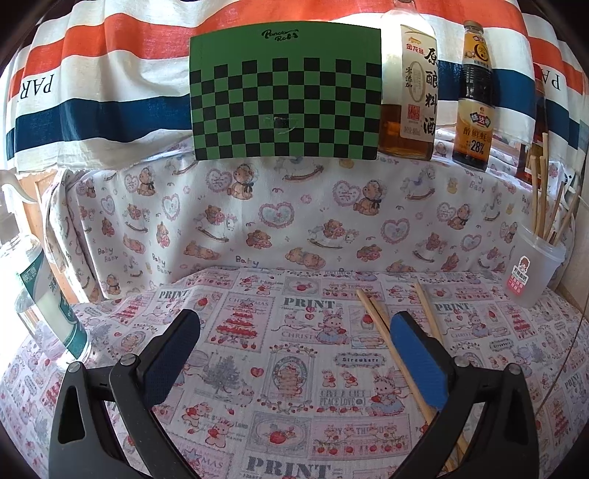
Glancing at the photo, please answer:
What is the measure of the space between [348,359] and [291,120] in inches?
8.35

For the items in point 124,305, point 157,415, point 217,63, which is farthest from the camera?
point 124,305

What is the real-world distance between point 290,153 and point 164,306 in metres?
0.23

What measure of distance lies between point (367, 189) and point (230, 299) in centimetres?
18.8

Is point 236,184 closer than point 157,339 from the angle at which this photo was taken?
No

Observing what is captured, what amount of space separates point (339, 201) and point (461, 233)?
0.18m

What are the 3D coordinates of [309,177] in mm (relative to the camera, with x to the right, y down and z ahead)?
(16, -69, 218)

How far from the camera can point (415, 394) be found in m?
0.13

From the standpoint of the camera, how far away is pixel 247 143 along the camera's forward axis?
189 mm

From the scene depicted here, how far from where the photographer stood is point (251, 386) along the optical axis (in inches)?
5.97

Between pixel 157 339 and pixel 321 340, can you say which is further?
pixel 321 340

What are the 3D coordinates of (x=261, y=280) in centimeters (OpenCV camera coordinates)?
(-3.8, 4.2, 26.8)

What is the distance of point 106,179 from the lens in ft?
0.76

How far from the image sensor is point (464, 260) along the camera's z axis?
10.34 inches

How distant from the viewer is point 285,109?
0.556 ft

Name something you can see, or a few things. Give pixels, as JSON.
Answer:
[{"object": "cup", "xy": [534, 273]}]

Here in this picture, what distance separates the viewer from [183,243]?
0.859 feet

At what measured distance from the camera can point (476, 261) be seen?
0.26 metres
